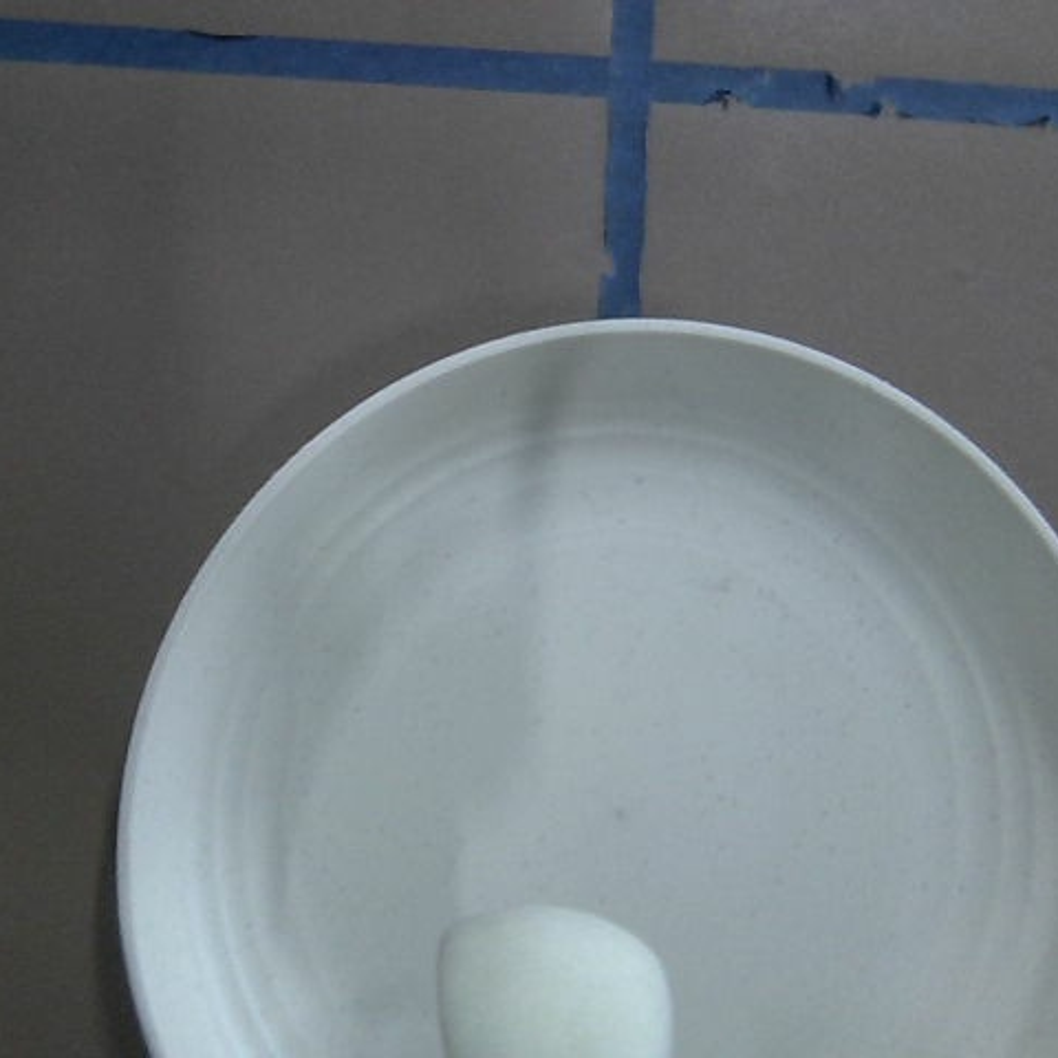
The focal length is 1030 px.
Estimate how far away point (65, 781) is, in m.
0.22
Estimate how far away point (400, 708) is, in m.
0.22
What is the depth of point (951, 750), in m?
0.22
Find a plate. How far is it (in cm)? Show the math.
Location: (640, 622)
Endpoints: (637, 320), (637, 931)
Span in the image = 931 - 320 = 611 px
True span ≈ 12.9 cm
Distance = focal length × true span / span in the image = 1030 × 12.9 / 611 = 21.7 cm
